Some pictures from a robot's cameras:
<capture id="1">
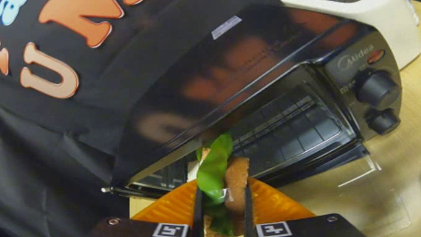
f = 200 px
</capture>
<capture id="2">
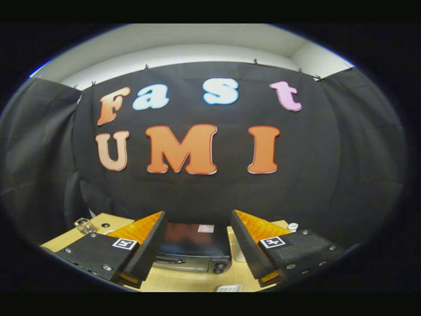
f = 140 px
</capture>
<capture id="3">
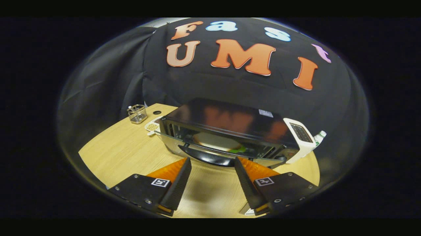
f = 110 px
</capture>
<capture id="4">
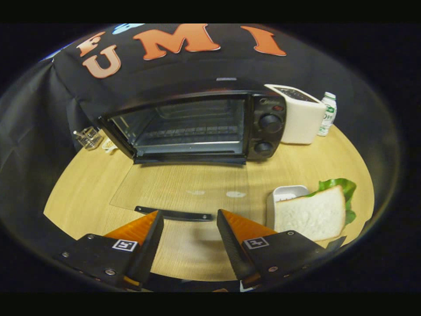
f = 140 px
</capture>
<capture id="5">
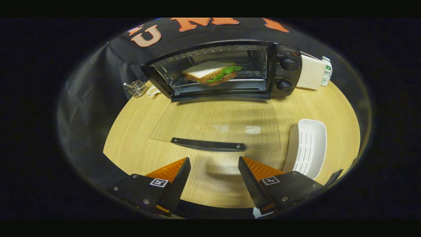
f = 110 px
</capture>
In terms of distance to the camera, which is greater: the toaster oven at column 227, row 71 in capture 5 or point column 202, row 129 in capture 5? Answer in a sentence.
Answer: Seen from the camera, of the toaster oven at column 227, row 71 in capture 5 and point column 202, row 129 in capture 5 the further one is point column 202, row 129 in capture 5.
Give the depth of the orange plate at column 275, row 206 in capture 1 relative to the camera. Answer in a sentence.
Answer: The depth at the orange plate at column 275, row 206 in capture 1 is 4.0 in.
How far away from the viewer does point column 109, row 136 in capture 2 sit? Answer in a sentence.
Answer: The depth of point column 109, row 136 in capture 2 is 34.7 in.
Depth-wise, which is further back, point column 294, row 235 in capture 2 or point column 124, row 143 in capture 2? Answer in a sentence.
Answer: In terms of distance to the camera, between point column 294, row 235 in capture 2 and point column 124, row 143 in capture 2 the larger belongs to point column 124, row 143 in capture 2.
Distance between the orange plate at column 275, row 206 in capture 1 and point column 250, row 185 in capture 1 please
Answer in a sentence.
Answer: The estimated distance from point column 250, row 185 in capture 1 to the orange plate at column 275, row 206 in capture 1 is 1.2 in.
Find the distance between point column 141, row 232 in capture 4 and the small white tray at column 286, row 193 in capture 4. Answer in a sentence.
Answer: The 3D distance between point column 141, row 232 in capture 4 and the small white tray at column 286, row 193 in capture 4 comes to 10.8 in.
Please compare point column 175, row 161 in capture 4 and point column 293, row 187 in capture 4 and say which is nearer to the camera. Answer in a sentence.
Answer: Depth-wise, of point column 175, row 161 in capture 4 and point column 293, row 187 in capture 4, the nearer is point column 293, row 187 in capture 4.
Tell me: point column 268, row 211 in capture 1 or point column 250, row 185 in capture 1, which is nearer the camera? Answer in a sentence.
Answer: Comparing how far point column 268, row 211 in capture 1 and point column 250, row 185 in capture 1 are from the camera, the nearer is point column 268, row 211 in capture 1.
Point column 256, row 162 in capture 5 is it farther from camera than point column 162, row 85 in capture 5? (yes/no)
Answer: no
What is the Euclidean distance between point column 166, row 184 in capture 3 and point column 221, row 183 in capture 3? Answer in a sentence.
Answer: From point column 166, row 184 in capture 3 to point column 221, row 183 in capture 3 it is 11.0 in.
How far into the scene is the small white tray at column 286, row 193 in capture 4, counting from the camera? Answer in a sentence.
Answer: The small white tray at column 286, row 193 in capture 4 is at a depth of 10.0 in.
